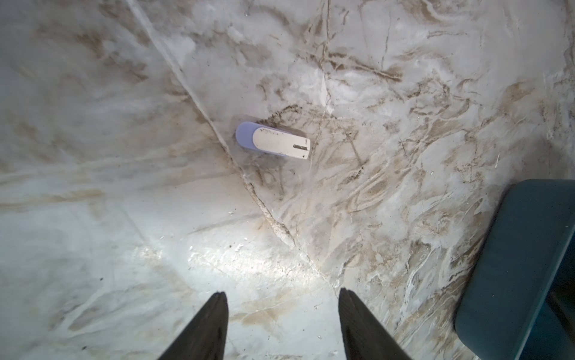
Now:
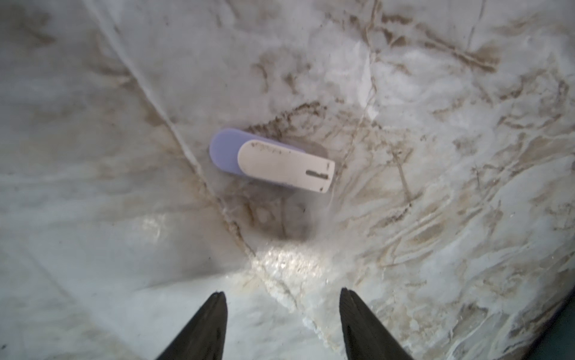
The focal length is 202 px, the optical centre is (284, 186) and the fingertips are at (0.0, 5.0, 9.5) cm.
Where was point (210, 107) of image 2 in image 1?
[233, 110]
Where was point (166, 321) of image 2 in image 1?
[207, 257]
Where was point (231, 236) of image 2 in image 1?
[248, 193]
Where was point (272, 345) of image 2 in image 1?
[280, 275]
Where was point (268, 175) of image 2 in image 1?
[271, 149]
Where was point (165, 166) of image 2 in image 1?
[207, 147]
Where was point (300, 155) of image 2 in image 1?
[289, 135]
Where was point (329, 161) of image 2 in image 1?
[306, 139]
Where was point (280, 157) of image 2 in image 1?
[277, 137]
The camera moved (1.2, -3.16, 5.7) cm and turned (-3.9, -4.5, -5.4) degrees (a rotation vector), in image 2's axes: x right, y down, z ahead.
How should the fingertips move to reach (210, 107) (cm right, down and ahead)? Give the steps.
Match in image 1: (233, 110)
Lens distortion: small
With the camera's turn undone = (233, 110) rotated by (3.9, 4.5, 5.4) degrees = (256, 91)
Parallax in x = 256 - 210 = 46 px
Pixels from centre = 256 - 284 = -28 px
Depth = (focal length · move right - pixels from centre · move ahead) / parallax = (202 · 1.2 - (-28) · 5.7) / 46 = (242.4 - (-159.6)) / 46 = 402 / 46 = 8.7 cm
Right of the camera ≈ -3.2 cm
Down from the camera ≈ -3.2 cm
Offset = (right, down, depth) - fingertips = (-3.2, -3.2, 8.7) - (0.0, 5.0, 9.5) = (-3.2, -8.2, -0.8) cm
Would the fingertips close on that exact spot? no
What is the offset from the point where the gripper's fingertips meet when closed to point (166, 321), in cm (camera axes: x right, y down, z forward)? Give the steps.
Match in image 1: (207, 257)
Lens distortion: small
With the camera's turn undone = (207, 257) rotated by (3.9, 4.5, 5.4) degrees = (221, 234)
Parallax in y = 234 - 321 = -87 px
Pixels from centre = 234 - 186 = 48 px
Depth = (focal length · move down - pixels from centre · move ahead) / parallax = (202 · (-3.16) - 48 · 5.7) / (-87) = (-638.32 - 273.6) / (-87) = -911.92 / (-87) = 10.5 cm
Right of the camera ≈ -6.1 cm
Down from the camera ≈ 6.6 cm
Offset = (right, down, depth) - fingertips = (-6.1, 6.6, 10.5) - (0.0, 5.0, 9.5) = (-6.1, 1.6, 1.0) cm
Would the fingertips close on that exact spot? no
